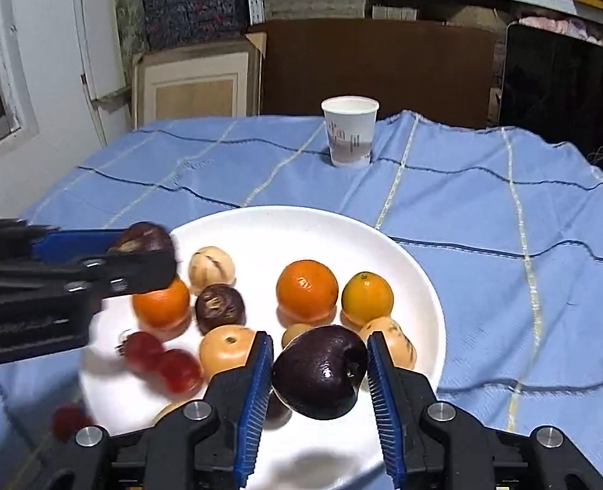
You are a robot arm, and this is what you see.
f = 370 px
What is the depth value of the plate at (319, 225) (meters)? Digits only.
0.329
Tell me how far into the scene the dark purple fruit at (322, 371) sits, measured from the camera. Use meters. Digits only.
0.109
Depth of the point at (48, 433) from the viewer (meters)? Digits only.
0.201
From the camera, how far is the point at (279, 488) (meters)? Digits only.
0.159
